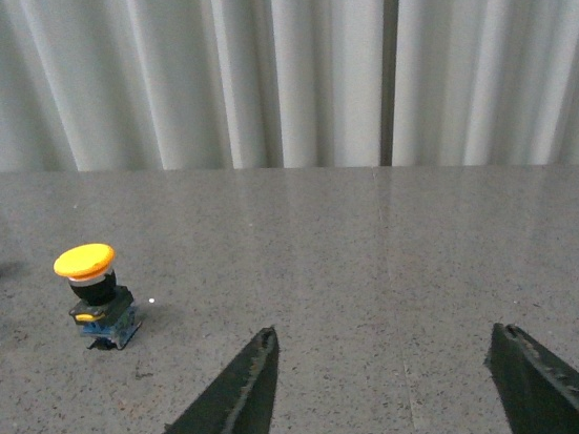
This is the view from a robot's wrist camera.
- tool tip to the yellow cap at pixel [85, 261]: 265 millimeters.
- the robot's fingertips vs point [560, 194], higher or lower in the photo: Lower.
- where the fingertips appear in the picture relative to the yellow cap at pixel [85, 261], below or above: Below.
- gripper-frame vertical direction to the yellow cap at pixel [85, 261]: Down.
